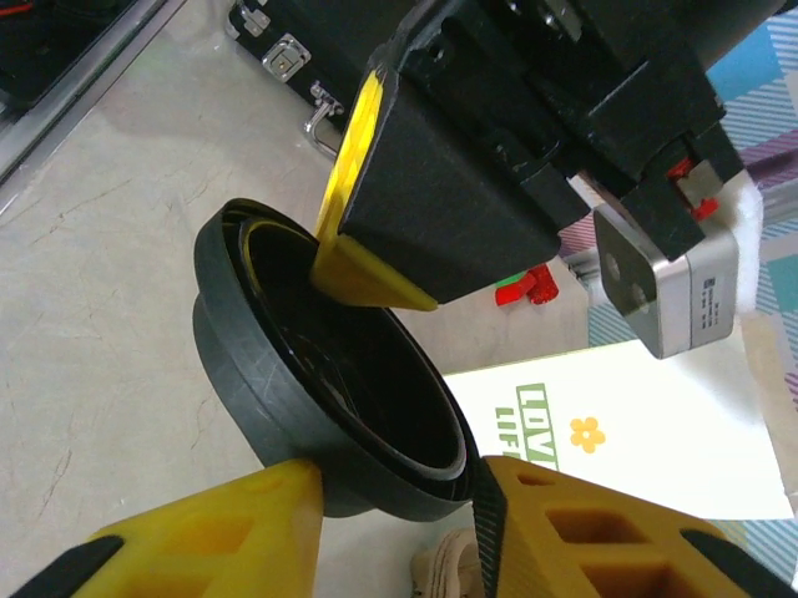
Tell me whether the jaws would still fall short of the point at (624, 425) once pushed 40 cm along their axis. No.
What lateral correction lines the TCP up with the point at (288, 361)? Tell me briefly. Probably 2.0 cm to the left.
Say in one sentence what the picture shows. A close-up of yellow gripper fingers at a dark round container, with a second black and yellow gripper-like device reaching into it.
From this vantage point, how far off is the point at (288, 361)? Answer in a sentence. It's roughly 8.4 cm from the lens.
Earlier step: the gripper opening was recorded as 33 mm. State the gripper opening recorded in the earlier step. 33 mm
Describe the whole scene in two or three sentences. Yellow gripper fingers at the bottom of the view hold a round, dark container, while another black device with yellow tips and a silver camera-like module reaches into it. Below is a pale, scuffed surface with a black case with metal latches at the top. On the right are a white panel with green lettering and an orange flower, some small red items and a patterned fabric or mat.
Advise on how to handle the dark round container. Grip it firmly by its rim and keep it steady so that it doesn't slip or tip.
